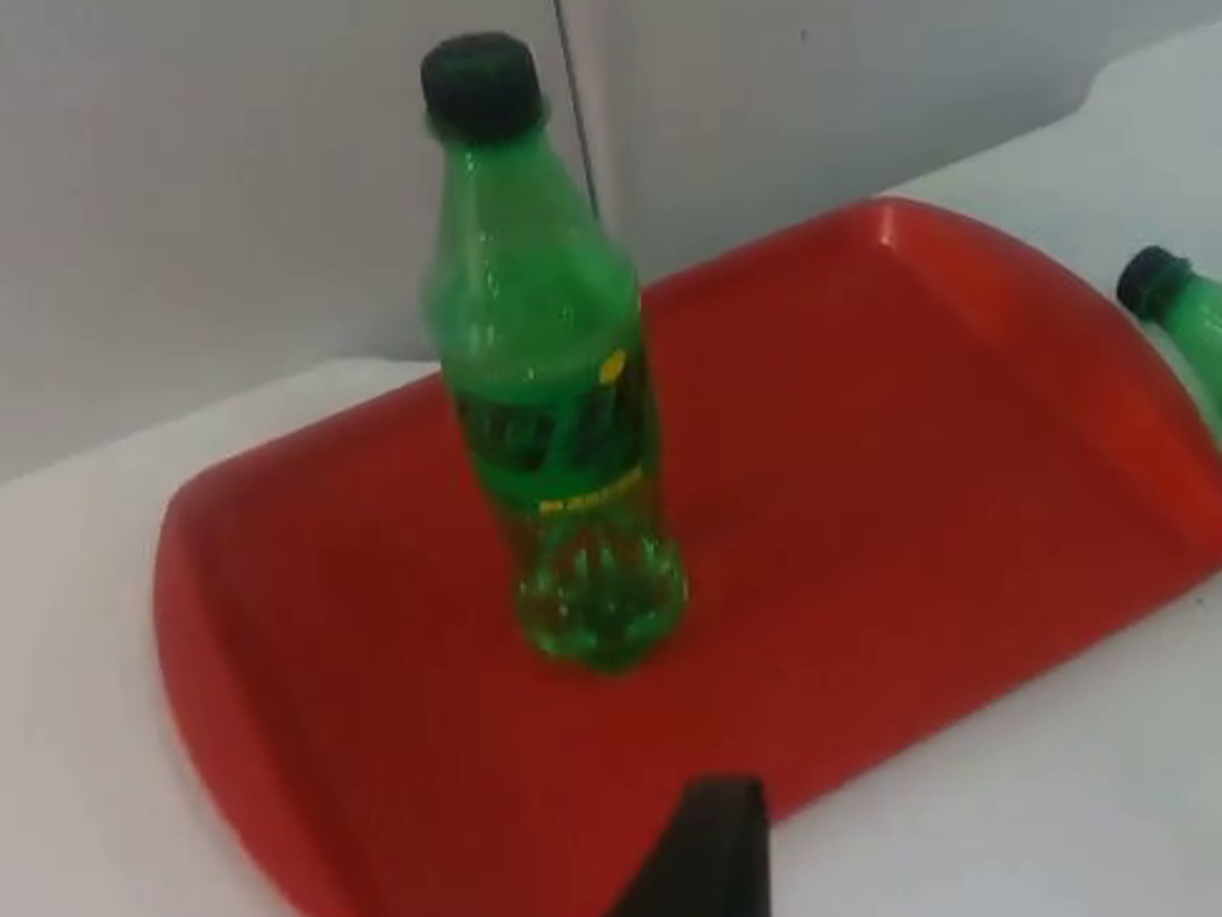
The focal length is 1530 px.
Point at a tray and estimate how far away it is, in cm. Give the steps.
Pixel: (952, 457)
Edges: (215, 804), (1106, 299)
Span in pixels = √((1106 − 215)² + (804 − 299)²) = 1024 px
Real span ≈ 38.7 cm
Depth = focal length × real span ÷ span in pixels = 1530 × 38.7 ÷ 1024 = 57.8 cm
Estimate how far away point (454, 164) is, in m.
0.401
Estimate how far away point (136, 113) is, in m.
0.549
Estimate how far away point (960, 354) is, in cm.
66.0
